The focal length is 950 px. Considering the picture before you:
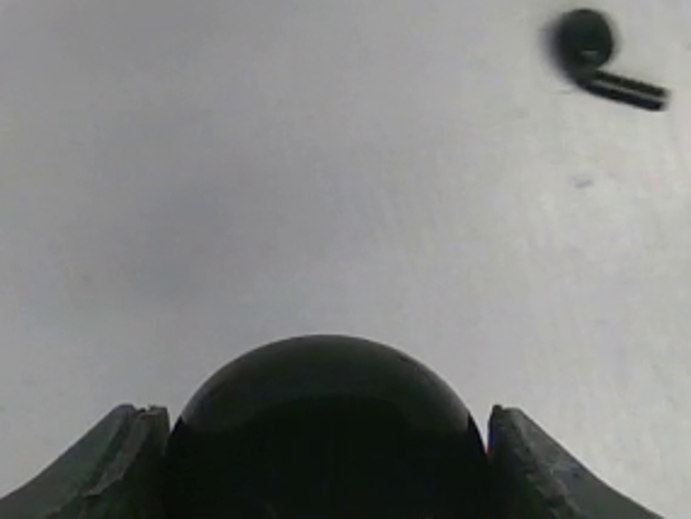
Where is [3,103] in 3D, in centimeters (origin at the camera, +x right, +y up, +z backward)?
(-9.0, 4.1, -25.1)

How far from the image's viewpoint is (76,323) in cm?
25.9

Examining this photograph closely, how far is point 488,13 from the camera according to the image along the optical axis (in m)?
0.239

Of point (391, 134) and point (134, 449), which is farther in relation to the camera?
point (391, 134)

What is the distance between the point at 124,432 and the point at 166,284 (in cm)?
13.1

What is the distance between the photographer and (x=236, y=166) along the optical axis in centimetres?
24.9

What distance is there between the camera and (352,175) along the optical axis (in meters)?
0.248

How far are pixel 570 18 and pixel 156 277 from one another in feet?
0.409

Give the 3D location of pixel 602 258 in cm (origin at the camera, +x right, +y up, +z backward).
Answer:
(6.6, 0.0, -24.6)

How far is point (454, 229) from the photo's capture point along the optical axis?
248 millimetres

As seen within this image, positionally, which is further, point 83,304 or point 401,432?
point 83,304

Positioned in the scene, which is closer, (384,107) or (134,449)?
(134,449)

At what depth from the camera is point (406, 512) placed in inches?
5.07

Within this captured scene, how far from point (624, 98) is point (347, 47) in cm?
7.0

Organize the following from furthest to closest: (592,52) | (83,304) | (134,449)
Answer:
1. (83,304)
2. (592,52)
3. (134,449)

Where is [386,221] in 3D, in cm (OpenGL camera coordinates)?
(1.1, 1.0, -24.9)

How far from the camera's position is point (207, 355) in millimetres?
258

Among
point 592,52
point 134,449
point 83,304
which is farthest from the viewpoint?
point 83,304

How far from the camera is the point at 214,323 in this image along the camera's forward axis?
0.840 feet

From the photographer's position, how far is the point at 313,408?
128 millimetres

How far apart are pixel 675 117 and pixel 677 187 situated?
0.018 m
